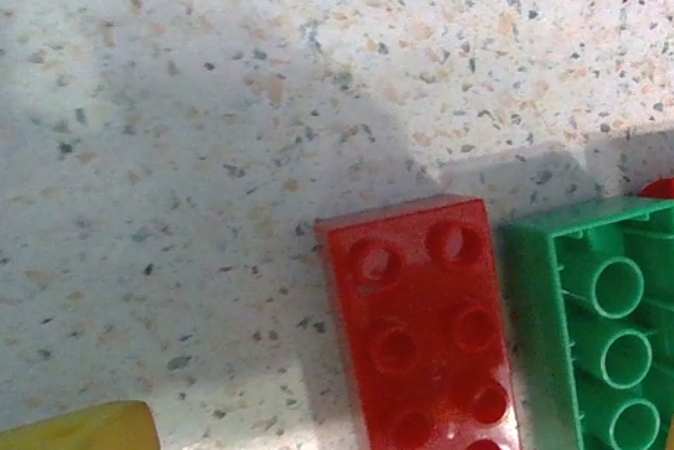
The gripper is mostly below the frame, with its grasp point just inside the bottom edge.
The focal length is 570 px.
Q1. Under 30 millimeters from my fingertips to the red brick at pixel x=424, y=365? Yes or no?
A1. yes

